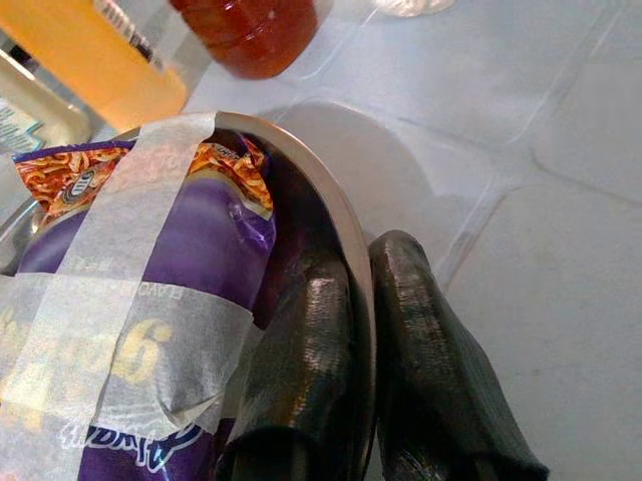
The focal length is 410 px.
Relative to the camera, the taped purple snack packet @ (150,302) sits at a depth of 0.095 m.
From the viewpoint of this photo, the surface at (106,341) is 0.093 m away.
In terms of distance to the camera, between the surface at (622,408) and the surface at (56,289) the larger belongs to the surface at (56,289).
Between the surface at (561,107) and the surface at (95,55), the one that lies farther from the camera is the surface at (95,55).
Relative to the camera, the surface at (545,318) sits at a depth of 0.096 m.
